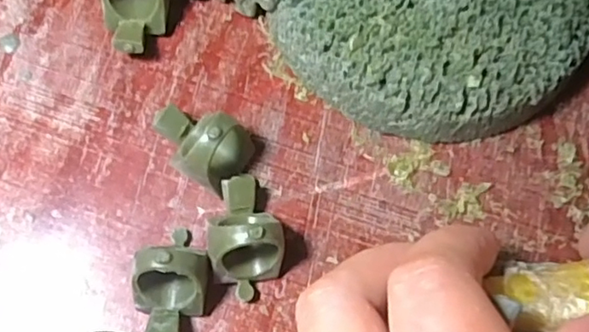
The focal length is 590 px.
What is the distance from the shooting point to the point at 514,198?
0.190m

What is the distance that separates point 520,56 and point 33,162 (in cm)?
15.1

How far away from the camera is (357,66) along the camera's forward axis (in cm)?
17.9

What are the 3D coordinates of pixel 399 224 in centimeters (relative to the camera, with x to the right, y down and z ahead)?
(3.2, 1.8, 18.4)

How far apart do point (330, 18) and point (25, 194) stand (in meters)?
0.108

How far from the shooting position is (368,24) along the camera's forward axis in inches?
7.14

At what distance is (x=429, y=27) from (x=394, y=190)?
1.94 inches

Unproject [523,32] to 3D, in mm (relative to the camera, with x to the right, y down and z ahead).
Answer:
(68, -39, 186)

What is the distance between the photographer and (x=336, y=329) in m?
0.129

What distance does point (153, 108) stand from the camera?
0.190 meters

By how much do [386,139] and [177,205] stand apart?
7.0cm

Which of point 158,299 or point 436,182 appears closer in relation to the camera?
point 158,299

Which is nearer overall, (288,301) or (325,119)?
(288,301)

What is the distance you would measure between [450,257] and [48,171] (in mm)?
124

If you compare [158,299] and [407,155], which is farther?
[407,155]

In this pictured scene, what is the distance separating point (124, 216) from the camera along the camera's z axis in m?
0.178

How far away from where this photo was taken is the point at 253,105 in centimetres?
19.4

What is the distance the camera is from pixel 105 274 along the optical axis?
0.564 feet

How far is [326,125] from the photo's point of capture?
0.635 ft

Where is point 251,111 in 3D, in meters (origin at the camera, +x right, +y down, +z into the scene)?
(-0.014, -0.017, 0.193)

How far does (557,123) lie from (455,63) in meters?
0.047
